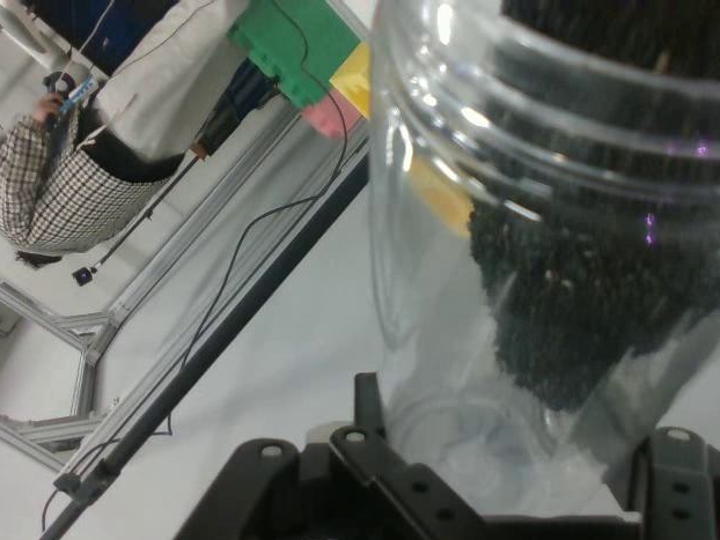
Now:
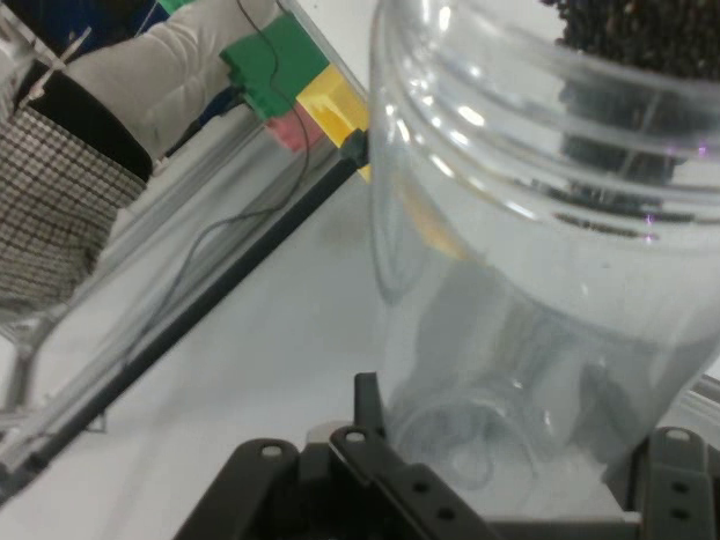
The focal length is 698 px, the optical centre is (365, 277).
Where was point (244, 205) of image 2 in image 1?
[289, 195]
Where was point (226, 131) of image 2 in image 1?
[265, 123]
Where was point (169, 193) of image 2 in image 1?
[215, 191]
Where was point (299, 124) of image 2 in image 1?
[335, 108]
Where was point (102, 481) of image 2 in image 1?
[175, 480]
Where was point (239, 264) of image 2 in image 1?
[285, 257]
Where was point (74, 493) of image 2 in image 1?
[149, 493]
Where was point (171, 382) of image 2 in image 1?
[233, 377]
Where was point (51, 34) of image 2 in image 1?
[85, 43]
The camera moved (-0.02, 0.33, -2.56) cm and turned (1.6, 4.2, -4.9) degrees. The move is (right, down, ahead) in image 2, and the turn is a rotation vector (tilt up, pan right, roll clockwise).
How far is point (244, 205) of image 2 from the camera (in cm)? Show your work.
Match in image 1: (289, 195)
Lens distortion: small
Corrected for the turn = (289, 195) rotated by (-1.6, -4.2, 4.9) degrees = (244, 206)
Shift in y = 206 - 205 = 1 px, too small to triangulate
Depth by eye: about 240.5 cm
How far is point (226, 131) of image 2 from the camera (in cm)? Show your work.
Match in image 1: (265, 123)
Lens distortion: small
Corrected for the turn = (265, 123) rotated by (-1.6, -4.2, 4.9) degrees = (226, 131)
Shift in x = 226 - 226 = 0 px, too small to triangulate
Depth by eye: about 324.3 cm
